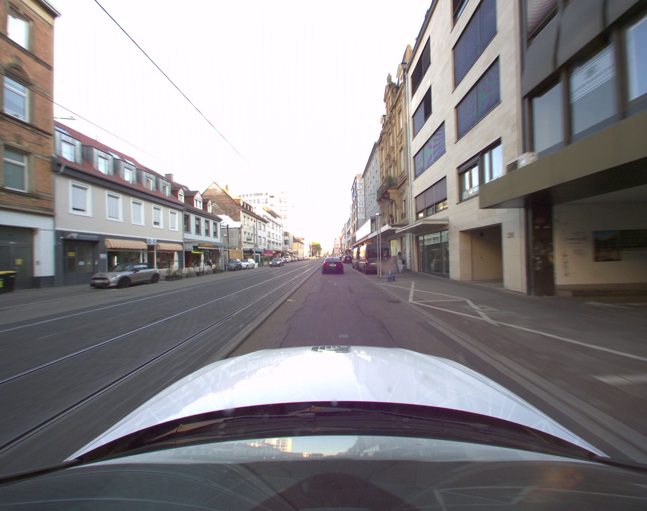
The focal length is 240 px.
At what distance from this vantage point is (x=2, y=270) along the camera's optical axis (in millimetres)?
12398

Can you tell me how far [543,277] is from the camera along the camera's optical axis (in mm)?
7991

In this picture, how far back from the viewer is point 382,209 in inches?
1118

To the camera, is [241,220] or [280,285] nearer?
[280,285]

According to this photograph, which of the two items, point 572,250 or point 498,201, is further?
point 572,250

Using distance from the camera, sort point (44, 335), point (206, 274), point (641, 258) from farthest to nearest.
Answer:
point (206, 274) → point (641, 258) → point (44, 335)

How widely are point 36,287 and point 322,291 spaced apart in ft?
54.4

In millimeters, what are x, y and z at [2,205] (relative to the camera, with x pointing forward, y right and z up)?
(12058, -16238, 2364)

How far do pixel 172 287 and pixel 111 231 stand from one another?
9.03m

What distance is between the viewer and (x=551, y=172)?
18.4ft

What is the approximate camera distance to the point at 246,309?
6.78m

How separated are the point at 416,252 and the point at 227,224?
3614cm

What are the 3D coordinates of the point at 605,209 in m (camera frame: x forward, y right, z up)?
(8.01, 9.17, 1.45)

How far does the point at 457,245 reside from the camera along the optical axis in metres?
12.8

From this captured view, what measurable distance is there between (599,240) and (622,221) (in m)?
0.99

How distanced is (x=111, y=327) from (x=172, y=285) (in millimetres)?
11956

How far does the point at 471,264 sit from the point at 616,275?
202 inches

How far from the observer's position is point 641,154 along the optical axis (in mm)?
3984

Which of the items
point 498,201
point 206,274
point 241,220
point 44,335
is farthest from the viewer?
point 241,220

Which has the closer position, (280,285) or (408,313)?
(408,313)

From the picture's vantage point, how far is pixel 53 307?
8.98m

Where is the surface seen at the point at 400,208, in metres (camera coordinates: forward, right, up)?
(23.06, 6.86, 4.23)

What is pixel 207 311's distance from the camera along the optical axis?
666 cm
